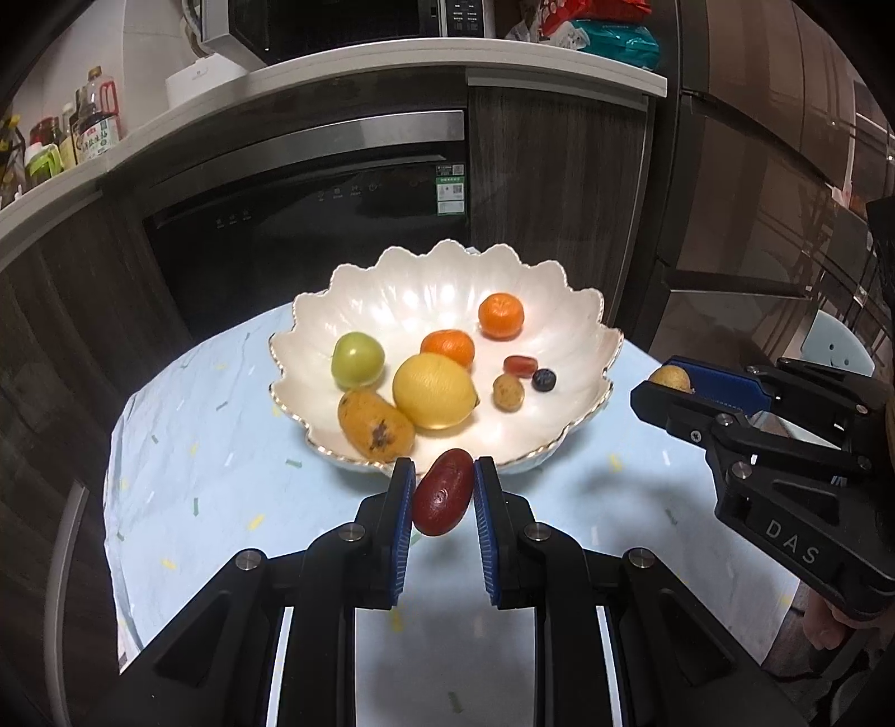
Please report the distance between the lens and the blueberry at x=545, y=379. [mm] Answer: 280 millimeters
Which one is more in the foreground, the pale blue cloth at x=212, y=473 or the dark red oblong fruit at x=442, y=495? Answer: the dark red oblong fruit
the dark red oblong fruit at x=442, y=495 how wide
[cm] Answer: 1.8 centimeters
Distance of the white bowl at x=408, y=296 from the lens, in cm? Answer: 36.3 centimeters
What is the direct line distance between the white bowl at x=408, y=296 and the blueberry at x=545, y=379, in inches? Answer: 6.8 inches
